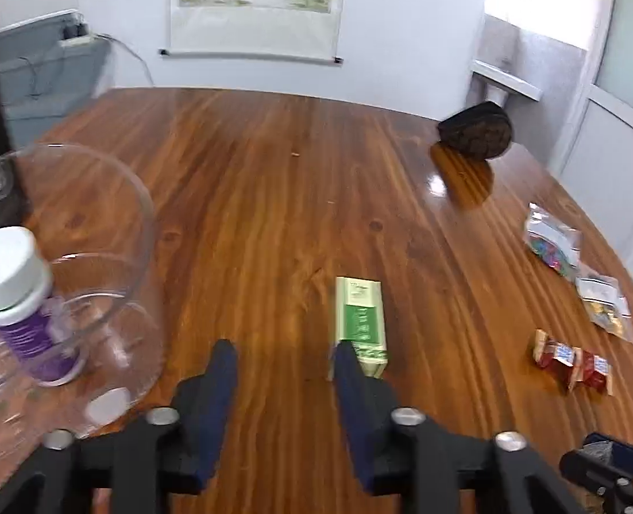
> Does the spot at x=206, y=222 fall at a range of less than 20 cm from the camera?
no
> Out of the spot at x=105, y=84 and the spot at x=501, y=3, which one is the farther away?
That would be the spot at x=501, y=3.
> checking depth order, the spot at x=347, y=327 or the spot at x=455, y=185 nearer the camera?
That would be the spot at x=347, y=327.
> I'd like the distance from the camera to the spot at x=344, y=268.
Estimated at 31 cm.
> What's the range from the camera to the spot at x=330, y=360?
24 cm, roughly.
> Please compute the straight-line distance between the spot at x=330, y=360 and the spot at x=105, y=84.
roughly 164 cm
